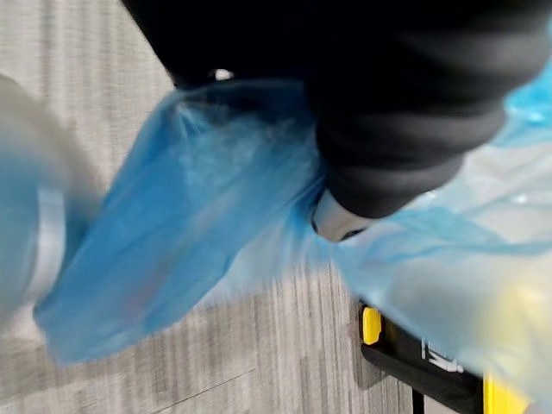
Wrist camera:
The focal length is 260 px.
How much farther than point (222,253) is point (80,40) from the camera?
around 14.2 inches
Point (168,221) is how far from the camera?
around 3.9 inches
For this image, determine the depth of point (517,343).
around 6.2 inches
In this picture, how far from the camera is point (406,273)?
around 4.9 inches
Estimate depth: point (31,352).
around 16.8 inches
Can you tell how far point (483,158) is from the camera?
around 5.9 inches
